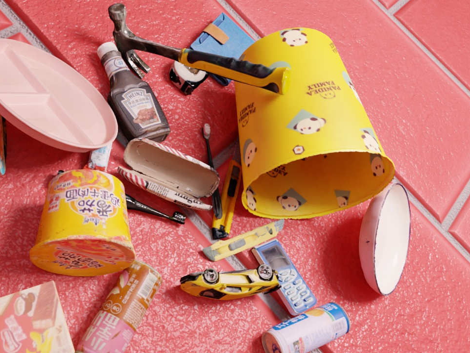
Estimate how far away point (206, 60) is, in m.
0.708
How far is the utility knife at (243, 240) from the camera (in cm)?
74.8
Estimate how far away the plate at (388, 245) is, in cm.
77.3
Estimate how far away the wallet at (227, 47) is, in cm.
88.4
